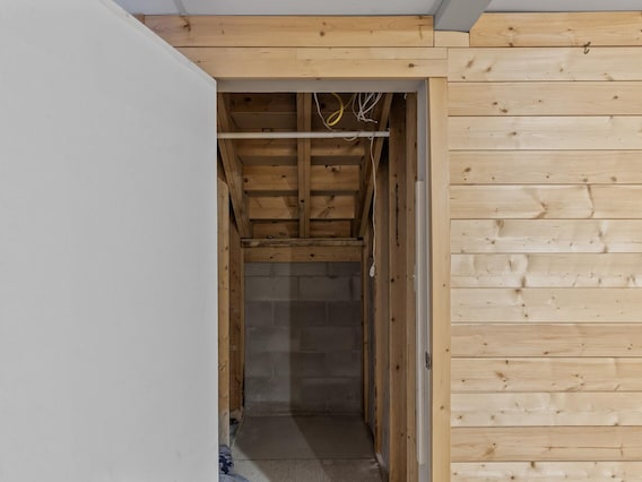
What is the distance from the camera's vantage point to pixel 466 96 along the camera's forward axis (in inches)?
65.7

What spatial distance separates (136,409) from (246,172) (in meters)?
2.21

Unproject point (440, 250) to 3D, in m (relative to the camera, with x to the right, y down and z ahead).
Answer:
(0.41, 0.03, 1.64)

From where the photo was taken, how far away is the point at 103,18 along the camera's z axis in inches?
39.6

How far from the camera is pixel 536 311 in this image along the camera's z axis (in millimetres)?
1660

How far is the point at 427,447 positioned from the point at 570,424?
0.50 meters

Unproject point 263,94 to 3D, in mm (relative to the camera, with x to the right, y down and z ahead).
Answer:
(-327, -841, 2735)

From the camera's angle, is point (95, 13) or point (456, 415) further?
point (456, 415)

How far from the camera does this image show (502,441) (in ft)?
5.40

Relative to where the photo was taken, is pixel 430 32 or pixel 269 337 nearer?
pixel 430 32

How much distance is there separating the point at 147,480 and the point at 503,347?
46.8 inches

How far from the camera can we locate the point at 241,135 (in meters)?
2.53

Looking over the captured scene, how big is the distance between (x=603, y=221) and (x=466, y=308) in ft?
1.88

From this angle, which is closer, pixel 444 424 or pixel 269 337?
pixel 444 424

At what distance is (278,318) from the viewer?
3.83 m

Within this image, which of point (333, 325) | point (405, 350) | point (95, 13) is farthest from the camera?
point (333, 325)

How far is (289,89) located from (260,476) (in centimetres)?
219

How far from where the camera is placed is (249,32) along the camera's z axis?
5.43 ft

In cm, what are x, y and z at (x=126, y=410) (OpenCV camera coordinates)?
(-44, 38, 108)

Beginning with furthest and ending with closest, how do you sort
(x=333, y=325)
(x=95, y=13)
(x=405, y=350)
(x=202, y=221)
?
(x=333, y=325)
(x=405, y=350)
(x=202, y=221)
(x=95, y=13)

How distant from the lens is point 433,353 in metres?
1.64

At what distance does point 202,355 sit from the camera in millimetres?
1515

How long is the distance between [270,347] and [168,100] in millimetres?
2822
